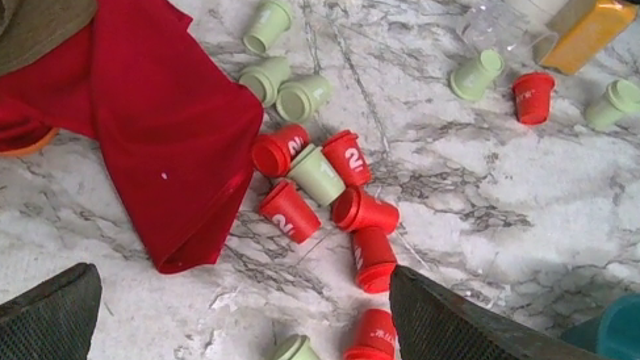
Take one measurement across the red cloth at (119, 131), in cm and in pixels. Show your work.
Real span ≈ 19.3 cm
Edges: (42, 57), (227, 235)
Span in pixels = √((227 - 42)² + (235 - 57)²) = 257 px
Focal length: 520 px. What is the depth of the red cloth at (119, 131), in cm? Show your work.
Depth = focal length · real span / span in pixels = 520 · 19.3 / 257 = 39.1 cm
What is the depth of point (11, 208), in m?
0.363
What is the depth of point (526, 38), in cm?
49.2
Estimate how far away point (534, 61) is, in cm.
52.7
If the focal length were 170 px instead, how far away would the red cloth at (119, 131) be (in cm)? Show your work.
Depth = focal length · real span / span in pixels = 170 · 19.3 / 257 = 12.8 cm
